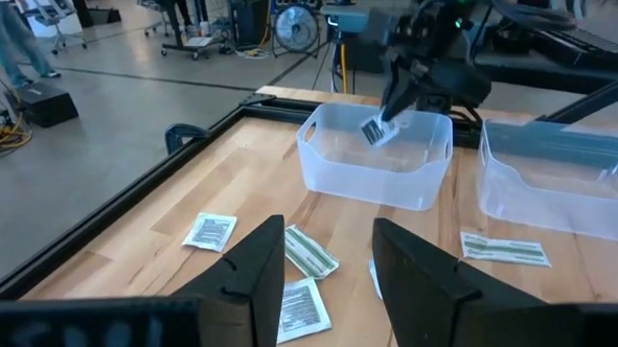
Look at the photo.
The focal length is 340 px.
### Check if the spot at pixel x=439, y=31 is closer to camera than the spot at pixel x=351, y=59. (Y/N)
Y.

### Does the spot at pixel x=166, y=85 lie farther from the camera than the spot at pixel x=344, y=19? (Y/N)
Y.

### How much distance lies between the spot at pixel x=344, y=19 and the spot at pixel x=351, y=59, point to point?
About 24.3 cm.

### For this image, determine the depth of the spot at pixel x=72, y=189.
Estimated at 195.2 cm.

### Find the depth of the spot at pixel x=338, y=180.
Around 45.4 cm.

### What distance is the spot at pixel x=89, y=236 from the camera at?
40.1 cm.

